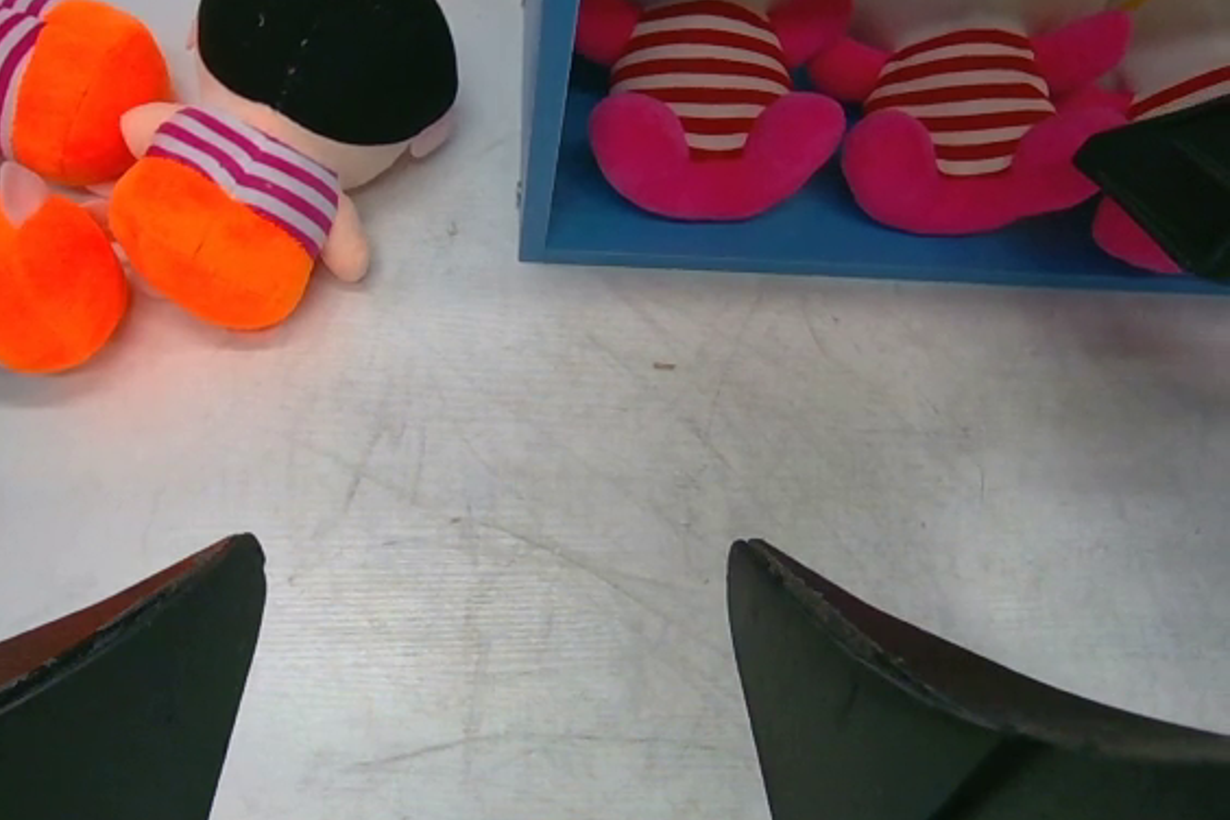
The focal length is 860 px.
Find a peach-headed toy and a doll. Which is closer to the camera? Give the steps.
Peach-headed toy: pixel (5, 278), depth ~ 32.1 cm
Doll: pixel (980, 44), depth ~ 37.2 cm
Compare the depths: 32.1 < 37.2
Answer: peach-headed toy
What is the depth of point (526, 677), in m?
0.361
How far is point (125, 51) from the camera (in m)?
0.380
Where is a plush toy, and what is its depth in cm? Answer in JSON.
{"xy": [698, 11], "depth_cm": 37.0}
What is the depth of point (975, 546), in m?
0.389
